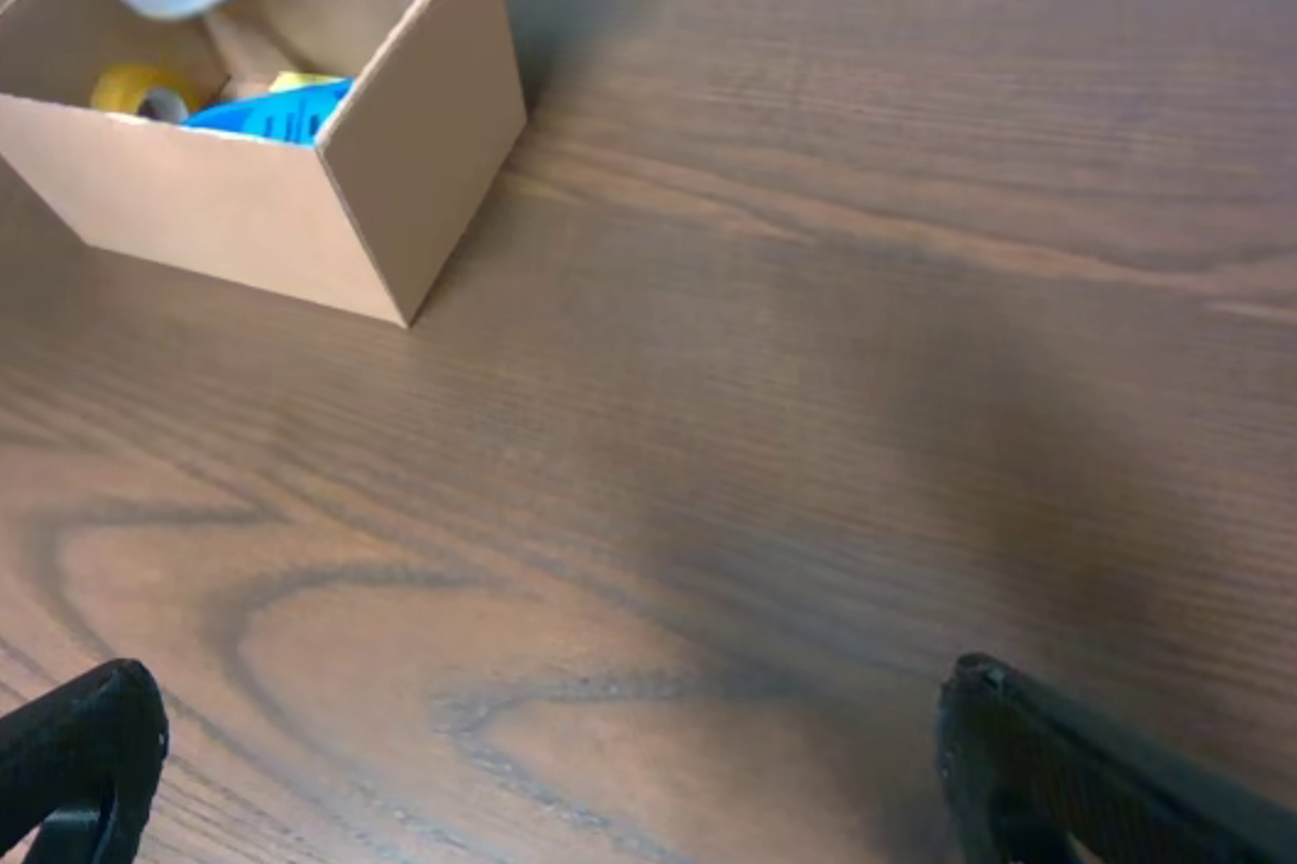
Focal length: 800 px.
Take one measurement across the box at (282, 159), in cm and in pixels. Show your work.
Physical size ≈ 21.7 cm
Opposite edges: (6, 159), (502, 159)
Apparent size = 502 − 6 = 496 px
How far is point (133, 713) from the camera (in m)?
0.090
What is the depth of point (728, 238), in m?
0.339
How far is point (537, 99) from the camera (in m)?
0.402
